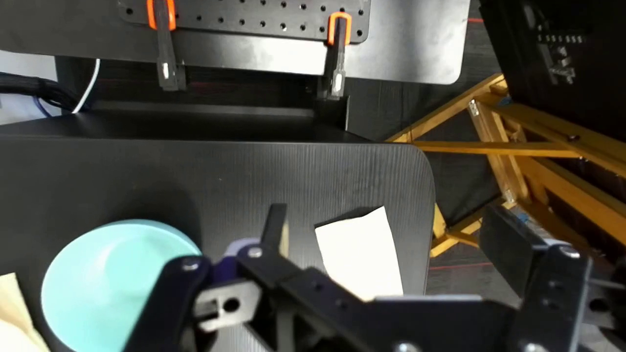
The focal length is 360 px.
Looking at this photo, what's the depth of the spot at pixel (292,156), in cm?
48.2

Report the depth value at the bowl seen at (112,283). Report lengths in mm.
452

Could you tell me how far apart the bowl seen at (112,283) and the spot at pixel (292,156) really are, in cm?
27.8

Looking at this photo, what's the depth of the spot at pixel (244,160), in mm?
467

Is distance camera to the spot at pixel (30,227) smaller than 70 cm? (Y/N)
Y

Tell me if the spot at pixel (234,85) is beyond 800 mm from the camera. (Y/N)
Y

